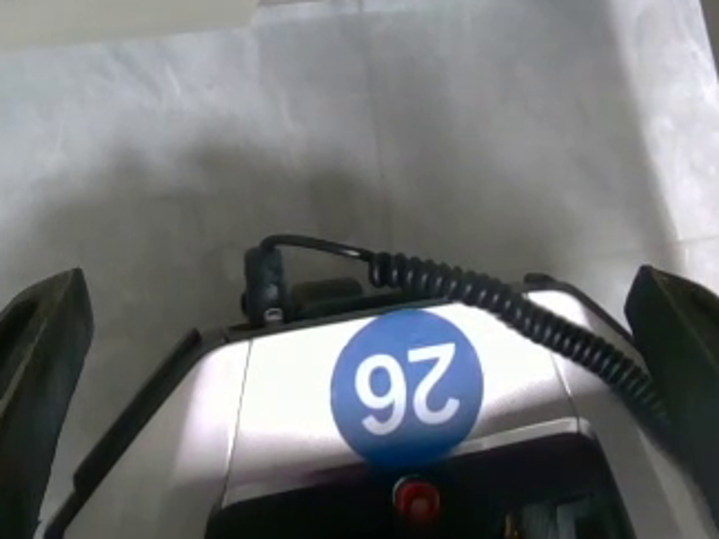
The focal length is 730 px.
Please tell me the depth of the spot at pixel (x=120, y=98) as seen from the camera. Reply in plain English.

The spot at pixel (x=120, y=98) sits 59.3 cm from the camera.

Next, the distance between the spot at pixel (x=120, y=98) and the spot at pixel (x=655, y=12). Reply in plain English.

The distance from the spot at pixel (x=120, y=98) to the spot at pixel (x=655, y=12) is 51.0 cm.

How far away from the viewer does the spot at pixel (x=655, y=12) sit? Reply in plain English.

The estimated depth of the spot at pixel (x=655, y=12) from the camera is 73.4 cm.

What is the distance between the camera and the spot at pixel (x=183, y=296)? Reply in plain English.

In camera coordinates, the spot at pixel (x=183, y=296) has a depth of 62.7 cm.

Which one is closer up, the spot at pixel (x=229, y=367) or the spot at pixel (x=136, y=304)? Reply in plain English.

Of the spot at pixel (x=229, y=367) and the spot at pixel (x=136, y=304), nearest the camera position is the spot at pixel (x=229, y=367).

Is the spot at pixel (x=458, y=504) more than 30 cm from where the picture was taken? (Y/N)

Y

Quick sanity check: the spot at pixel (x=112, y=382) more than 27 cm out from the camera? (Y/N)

Y

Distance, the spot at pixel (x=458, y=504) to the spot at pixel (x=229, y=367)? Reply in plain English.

The estimated distance from the spot at pixel (x=229, y=367) to the spot at pixel (x=458, y=504) is 17.5 cm.

